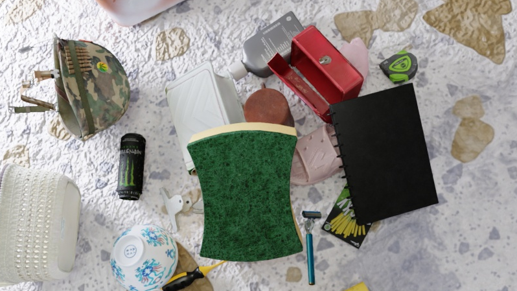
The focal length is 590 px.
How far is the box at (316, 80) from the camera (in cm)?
115.9
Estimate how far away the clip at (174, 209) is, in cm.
122.0
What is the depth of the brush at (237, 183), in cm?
110.7
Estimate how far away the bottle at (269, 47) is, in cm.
123.4
